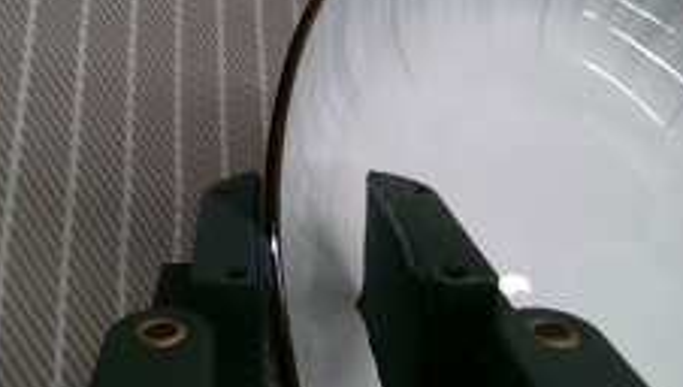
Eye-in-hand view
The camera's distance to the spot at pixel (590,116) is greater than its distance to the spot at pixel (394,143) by four centimetres.
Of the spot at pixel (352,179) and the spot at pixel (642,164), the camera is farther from the spot at pixel (642,164).
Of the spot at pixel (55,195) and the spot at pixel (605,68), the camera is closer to the spot at pixel (55,195).
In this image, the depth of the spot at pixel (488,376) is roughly seven centimetres.
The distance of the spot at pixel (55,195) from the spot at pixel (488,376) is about ten centimetres.
